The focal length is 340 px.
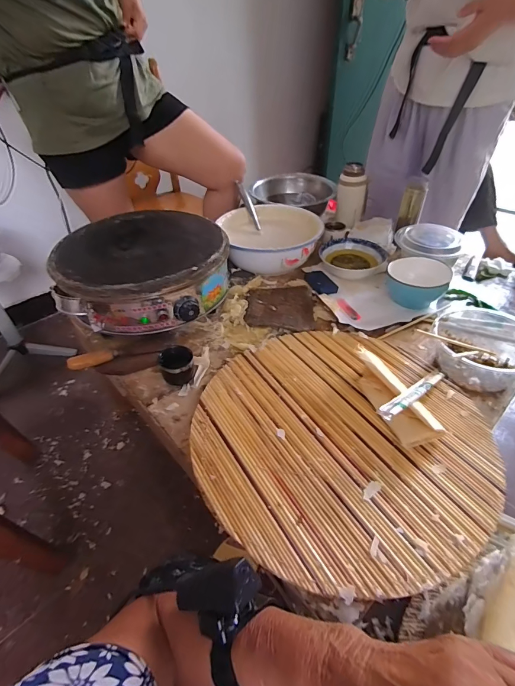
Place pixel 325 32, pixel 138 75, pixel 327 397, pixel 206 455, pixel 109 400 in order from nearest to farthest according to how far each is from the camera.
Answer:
1. pixel 206 455
2. pixel 327 397
3. pixel 138 75
4. pixel 109 400
5. pixel 325 32

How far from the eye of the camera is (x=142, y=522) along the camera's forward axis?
3.034 ft

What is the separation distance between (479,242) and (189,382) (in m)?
1.376

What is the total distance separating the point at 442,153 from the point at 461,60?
199mm

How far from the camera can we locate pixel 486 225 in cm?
134.9

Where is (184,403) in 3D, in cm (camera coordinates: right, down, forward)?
(-12.9, 10.8, 59.8)

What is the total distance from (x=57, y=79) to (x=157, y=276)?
1.873 feet

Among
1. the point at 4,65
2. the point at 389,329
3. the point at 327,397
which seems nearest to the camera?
the point at 327,397

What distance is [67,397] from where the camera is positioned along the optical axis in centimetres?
127.8

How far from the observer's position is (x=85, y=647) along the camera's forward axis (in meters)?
0.247

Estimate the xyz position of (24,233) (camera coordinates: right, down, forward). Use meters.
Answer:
(-1.009, -0.473, 1.459)

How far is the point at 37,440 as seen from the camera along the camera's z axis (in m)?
1.106

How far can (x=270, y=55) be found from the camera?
1.941m

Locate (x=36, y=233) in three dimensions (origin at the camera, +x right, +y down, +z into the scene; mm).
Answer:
(-980, -487, 1493)

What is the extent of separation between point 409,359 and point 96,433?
1008 millimetres

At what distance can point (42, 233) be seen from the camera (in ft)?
4.964

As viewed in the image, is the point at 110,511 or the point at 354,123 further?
the point at 354,123

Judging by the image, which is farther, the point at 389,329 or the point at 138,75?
the point at 138,75

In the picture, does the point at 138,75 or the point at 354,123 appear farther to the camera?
the point at 354,123

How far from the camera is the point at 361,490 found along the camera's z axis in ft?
1.498

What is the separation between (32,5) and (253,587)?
1.119 m

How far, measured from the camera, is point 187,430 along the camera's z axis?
54.9 centimetres

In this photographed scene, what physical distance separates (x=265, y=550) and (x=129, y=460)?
75.0 centimetres
